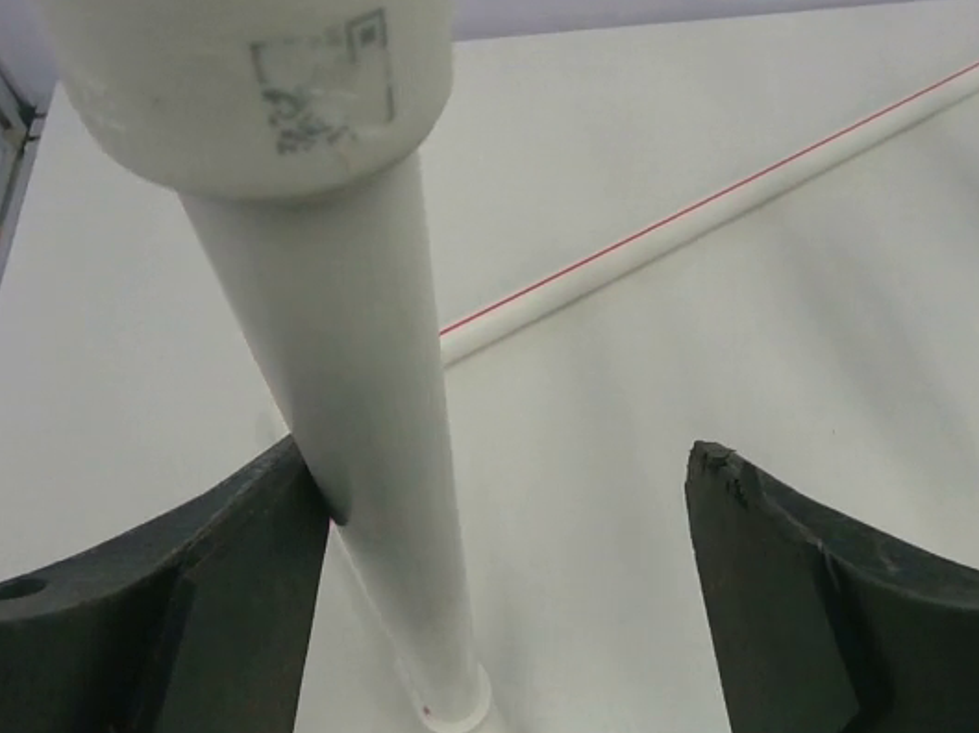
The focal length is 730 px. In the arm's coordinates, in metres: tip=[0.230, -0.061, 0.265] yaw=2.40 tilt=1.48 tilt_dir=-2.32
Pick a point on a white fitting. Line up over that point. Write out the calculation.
White fitting: pixel (326, 278)
Going straight down, the gripper lands at: (513, 691)
Error right in the picture ≈ -0.022 m
Error up in the picture ≈ -0.016 m, ignoring height (the point only appears above the landing spot because of the viewpoint)
Picture right, in the arm's axes = (cos(yaw), sin(yaw)) = (cos(2.40), sin(2.40)) = (-0.737, 0.675)
Picture up, in the arm's axes = (-sin(yaw), cos(yaw)) = (-0.675, -0.737)
Move = error right × picture right + error up × picture up = -0.022 × (-0.737, 0.675) + (-0.016) × (-0.675, -0.737) = (0.027, -0.003) m
Target = tip + move = (0.230, -0.061) + (0.027, -0.003) = (0.257, -0.064) m
Length of the move = √(0.027² + (-0.003)²) = 0.027 m
Lined up already (within 0.02 m)? 0.027 ≥ 0.02, so no
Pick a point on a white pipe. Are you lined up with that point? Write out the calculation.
White pipe: pixel (646, 245)
Going straight down, the gripper lands at: (513, 691)
Error right in the picture ≈ 0.091 m
Error up in the picture ≈ 0.283 m
Picture right, in the arm's axes = (cos(yaw), sin(yaw)) = (cos(2.40), sin(2.40)) = (-0.737, 0.675)
Picture up, in the arm's axes = (-sin(yaw), cos(yaw)) = (-0.675, -0.737)
Move = error right × picture right + error up × picture up = 0.091 × (-0.737, 0.675) + 0.283 × (-0.675, -0.737) = (-0.258, -0.147) m
Target = tip + move = (0.230, -0.061) + (-0.258, -0.147) = (-0.028, -0.208) m
Length of the move = √((-0.258)² + (-0.147)²) = 0.297 m
Lined up (within 0.02 m)? 0.297 ≥ 0.02, so no
